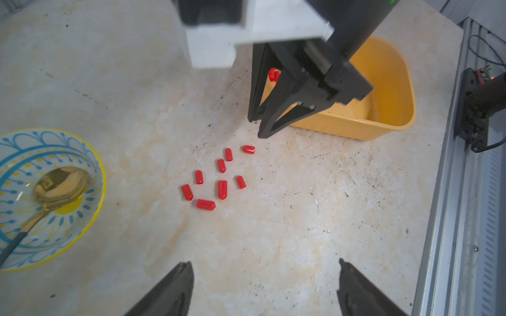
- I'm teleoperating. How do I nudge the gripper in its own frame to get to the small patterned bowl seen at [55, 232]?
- 22.0 cm to the left, 5.7 cm down and 7.8 cm forward
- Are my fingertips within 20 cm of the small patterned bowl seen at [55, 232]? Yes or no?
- No
